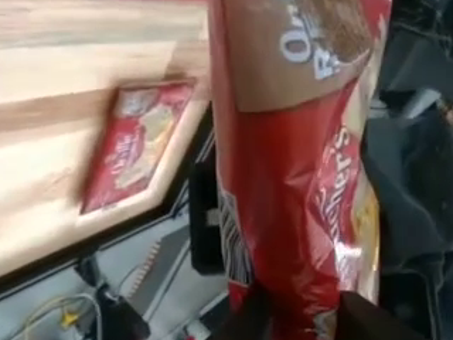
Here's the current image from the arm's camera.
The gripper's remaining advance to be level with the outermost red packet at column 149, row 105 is 36.8 cm.
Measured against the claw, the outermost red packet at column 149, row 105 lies left.
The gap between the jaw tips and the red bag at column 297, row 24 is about 6.3 cm.
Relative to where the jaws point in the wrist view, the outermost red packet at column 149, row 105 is 1.8 cm up.
